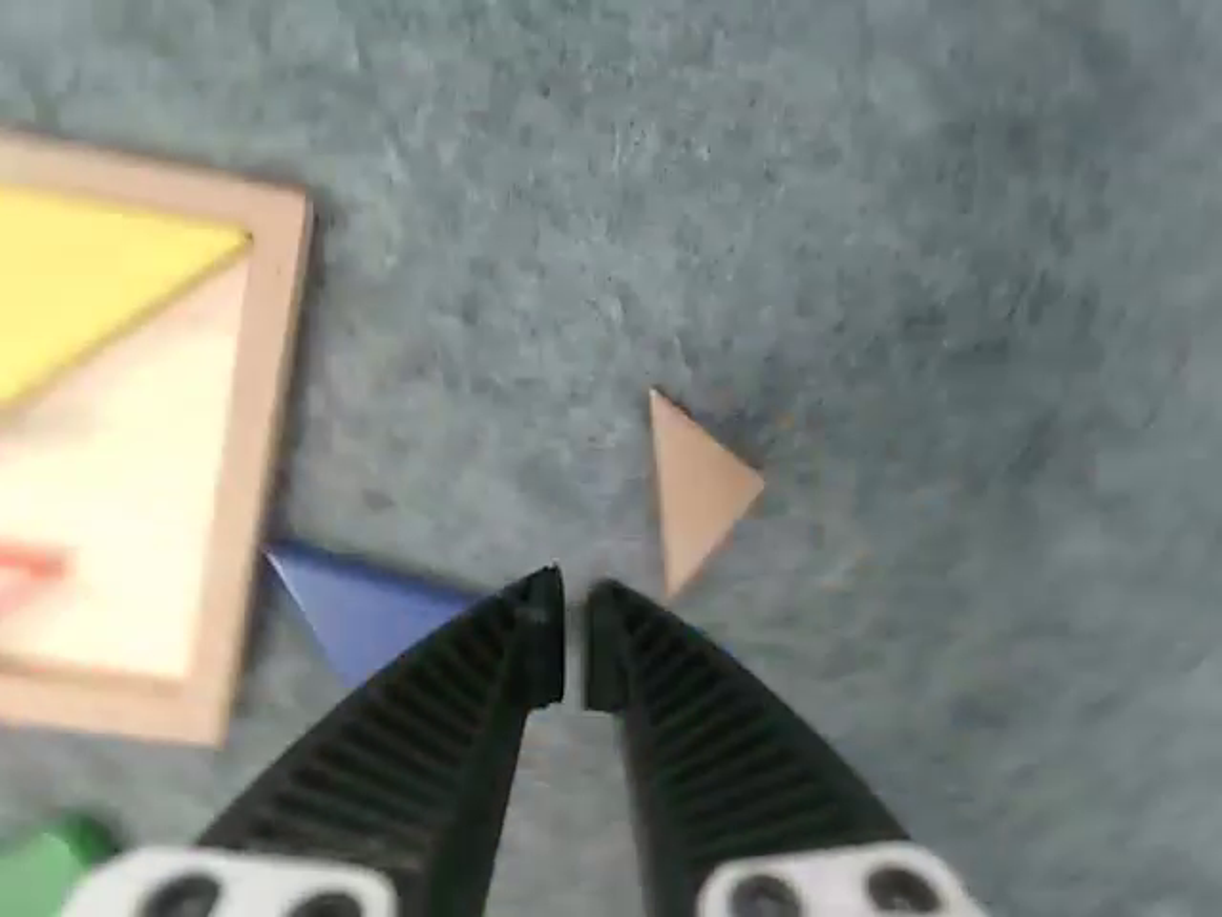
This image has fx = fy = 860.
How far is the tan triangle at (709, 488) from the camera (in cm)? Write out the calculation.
Real size ≈ 2.5 cm
Endpoints: (658, 493), (764, 483)
Size in the image = √((764 - 658)² + (493 - 483)²) = 106 px
Distance = focal length × real size / size in the image = 860 × 2.5 / 106 = 20.3 cm
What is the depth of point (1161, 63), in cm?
20.6
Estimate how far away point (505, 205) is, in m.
0.19
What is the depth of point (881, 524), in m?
0.21
